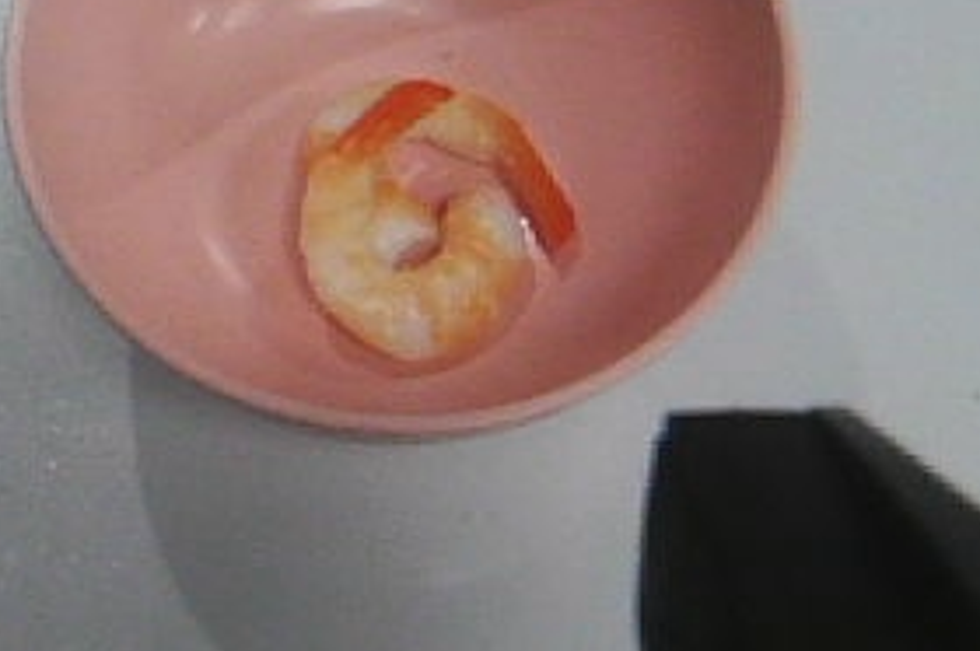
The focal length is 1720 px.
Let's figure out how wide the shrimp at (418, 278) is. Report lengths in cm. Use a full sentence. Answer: Width-wise, the shrimp at (418, 278) comes in at 5.3 cm.
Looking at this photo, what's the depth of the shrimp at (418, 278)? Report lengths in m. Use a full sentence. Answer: Looking through the camera, the shrimp at (418, 278) is about 0.316 m away.
